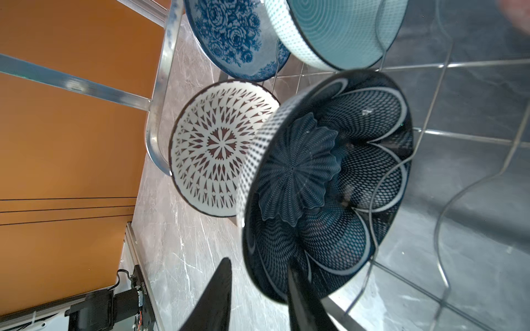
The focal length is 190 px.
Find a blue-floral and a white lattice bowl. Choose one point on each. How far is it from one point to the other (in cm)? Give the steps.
Blue-floral: pixel (232, 37), depth ≈ 20.9 cm
White lattice bowl: pixel (218, 146), depth ≈ 19.6 cm
Offset in the image plane ≈ 11.6 cm
Depth offset = 20.9 - 19.6 = 1.3 cm
Straight-line distance = √(offset in the image plane² + depth offset²) = √(11.6² + 1.3²) = 11.7 cm
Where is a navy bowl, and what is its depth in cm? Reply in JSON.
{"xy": [324, 183], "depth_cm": 13.9}
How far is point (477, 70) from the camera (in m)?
0.131
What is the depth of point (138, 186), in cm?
73.6
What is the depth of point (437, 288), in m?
0.134
